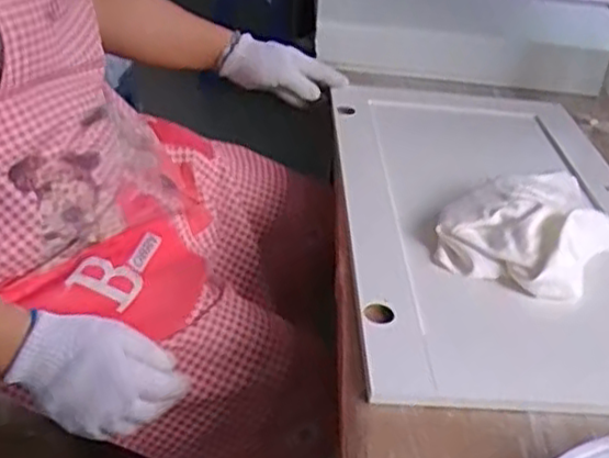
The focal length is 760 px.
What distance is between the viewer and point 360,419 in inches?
21.69

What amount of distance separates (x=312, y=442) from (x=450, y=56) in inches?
29.11

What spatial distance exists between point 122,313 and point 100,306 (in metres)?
0.021

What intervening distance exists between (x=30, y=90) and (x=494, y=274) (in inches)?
17.67

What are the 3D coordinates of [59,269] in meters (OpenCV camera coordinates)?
(-0.226, 0.037, 0.705)

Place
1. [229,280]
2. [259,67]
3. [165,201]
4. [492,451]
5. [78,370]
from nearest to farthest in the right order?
[492,451]
[78,370]
[165,201]
[229,280]
[259,67]

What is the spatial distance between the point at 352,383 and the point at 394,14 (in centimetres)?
78.8

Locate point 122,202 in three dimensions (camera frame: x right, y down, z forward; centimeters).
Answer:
(-17.8, -2.6, 74.1)

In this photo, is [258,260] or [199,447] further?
[258,260]

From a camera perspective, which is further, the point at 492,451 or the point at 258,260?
the point at 258,260

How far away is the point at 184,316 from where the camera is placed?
2.435 feet

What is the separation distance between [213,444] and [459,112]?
0.544m

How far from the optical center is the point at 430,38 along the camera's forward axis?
1.250m

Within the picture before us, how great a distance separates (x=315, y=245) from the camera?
94.3 centimetres

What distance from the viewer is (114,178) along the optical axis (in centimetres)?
75.7

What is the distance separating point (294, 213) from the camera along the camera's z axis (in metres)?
0.965

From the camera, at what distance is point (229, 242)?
91.4 cm

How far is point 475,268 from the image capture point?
2.276ft

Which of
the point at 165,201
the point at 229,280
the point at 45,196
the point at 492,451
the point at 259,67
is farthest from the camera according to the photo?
the point at 259,67

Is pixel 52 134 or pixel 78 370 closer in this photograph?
pixel 78 370

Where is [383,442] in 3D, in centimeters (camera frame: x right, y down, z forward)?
(5.5, 14.9, 53.1)

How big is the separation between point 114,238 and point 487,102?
0.585 meters

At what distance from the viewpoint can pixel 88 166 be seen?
74.1 cm
